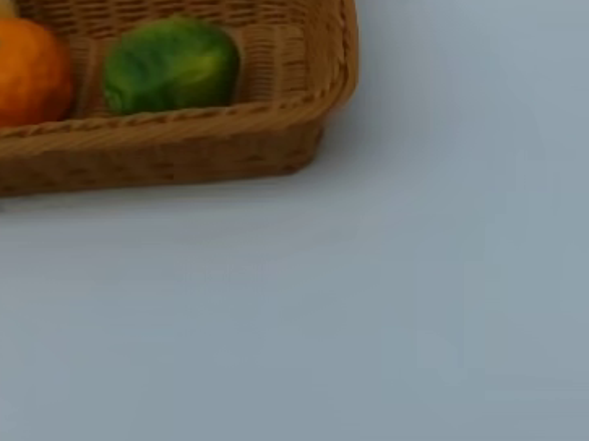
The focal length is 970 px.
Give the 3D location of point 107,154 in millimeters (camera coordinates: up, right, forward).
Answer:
(36, -101, 528)

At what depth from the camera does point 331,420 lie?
0.438 metres

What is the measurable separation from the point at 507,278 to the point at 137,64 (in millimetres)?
228

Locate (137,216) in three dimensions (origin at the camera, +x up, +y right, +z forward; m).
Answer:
(0.002, -0.089, 0.549)

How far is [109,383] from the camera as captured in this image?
1.530ft

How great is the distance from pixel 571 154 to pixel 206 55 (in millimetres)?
210

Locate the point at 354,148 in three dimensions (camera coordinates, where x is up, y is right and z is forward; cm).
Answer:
(4.2, 3.5, 57.2)

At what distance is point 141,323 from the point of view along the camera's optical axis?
49.2 centimetres

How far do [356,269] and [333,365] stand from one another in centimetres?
6.2

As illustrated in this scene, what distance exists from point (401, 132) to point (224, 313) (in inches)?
6.48

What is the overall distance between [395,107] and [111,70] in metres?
0.171

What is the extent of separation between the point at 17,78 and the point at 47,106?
24 millimetres

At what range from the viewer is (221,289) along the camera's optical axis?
50.3 cm

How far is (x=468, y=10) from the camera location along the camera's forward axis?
659 mm

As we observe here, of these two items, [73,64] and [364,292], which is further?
[73,64]

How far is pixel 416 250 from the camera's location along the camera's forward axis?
1.665 ft

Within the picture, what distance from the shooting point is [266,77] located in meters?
0.613

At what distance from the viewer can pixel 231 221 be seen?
0.538 meters

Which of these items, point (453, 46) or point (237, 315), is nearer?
point (237, 315)

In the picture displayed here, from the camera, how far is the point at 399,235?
1.694 feet

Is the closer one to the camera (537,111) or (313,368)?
(313,368)
